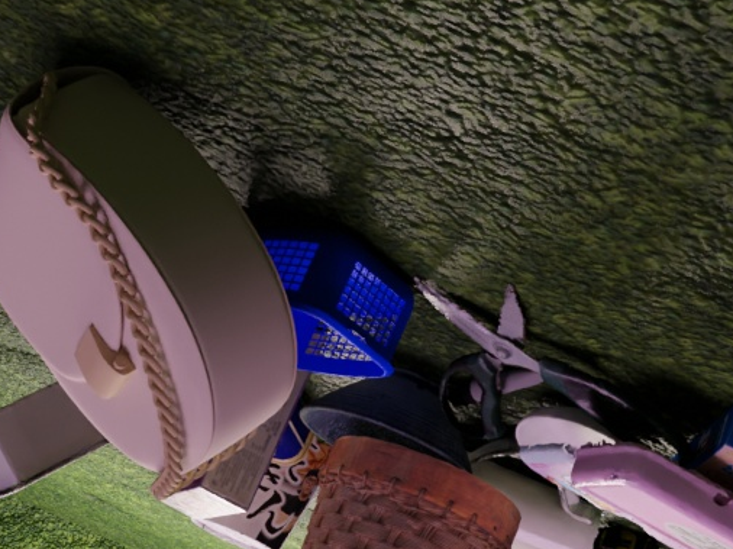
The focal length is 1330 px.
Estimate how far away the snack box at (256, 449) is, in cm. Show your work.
Opposite edges: (167, 504), (308, 373)
Actual size: about 14.4 cm
Size in the image = sqrt((308 - 167)^2 + (504 - 373)^2) = 192 px
Depth = focal length * actual size / size in the image = 1330 * 14.4 / 192 = 99.8 cm
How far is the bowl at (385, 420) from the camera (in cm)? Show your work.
Opposite edges: (300, 412), (465, 445)
Actual size: about 12.3 cm
Size in the image = sqrt((465 - 300)^2 + (445 - 412)^2) = 168 px
Depth = focal length * actual size / size in the image = 1330 * 12.3 / 168 = 97.4 cm
